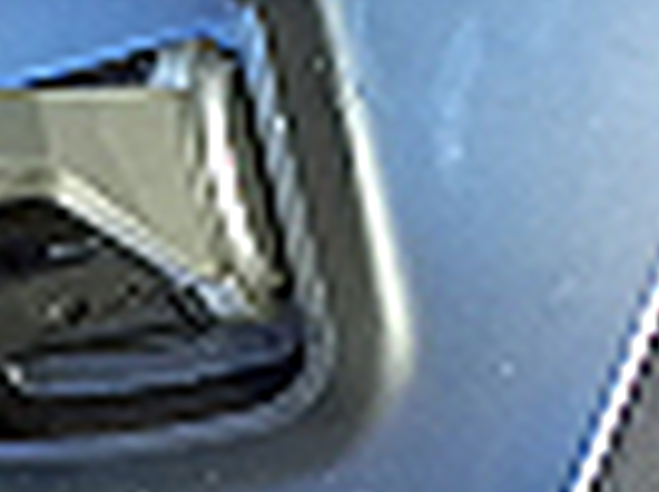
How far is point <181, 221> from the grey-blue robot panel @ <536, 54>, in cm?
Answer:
17.7 centimeters
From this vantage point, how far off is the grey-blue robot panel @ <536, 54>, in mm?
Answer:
389 millimeters
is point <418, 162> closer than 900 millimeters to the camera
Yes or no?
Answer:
yes
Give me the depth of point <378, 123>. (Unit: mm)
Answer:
397 millimeters
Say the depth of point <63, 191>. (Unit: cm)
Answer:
25.1 centimeters
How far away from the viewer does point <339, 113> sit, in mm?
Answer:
399 millimeters
